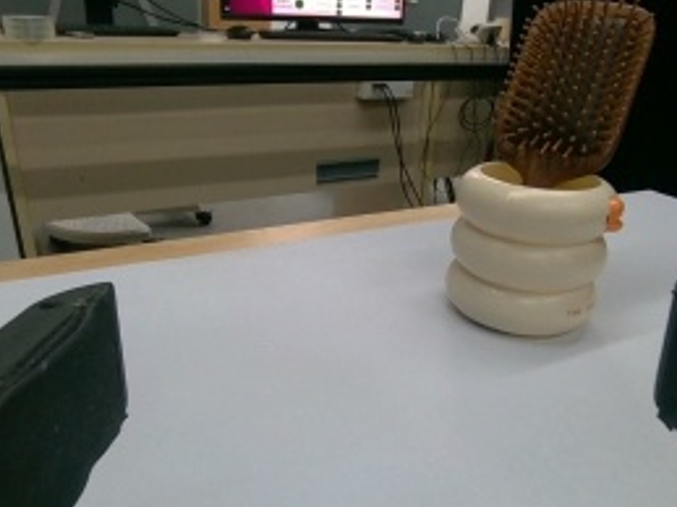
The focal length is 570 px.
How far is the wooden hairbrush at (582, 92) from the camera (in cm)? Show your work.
True size ≈ 8.4 cm
Endpoints: (510, 68), (629, 108)
Size in the image = √((629 - 510)² + (108 - 68)²) = 126 px
Distance = focal length × true size / size in the image = 570 × 8.4 / 126 = 38.0 cm
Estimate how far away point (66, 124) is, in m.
1.343
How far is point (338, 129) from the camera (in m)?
1.661
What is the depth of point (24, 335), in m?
0.074
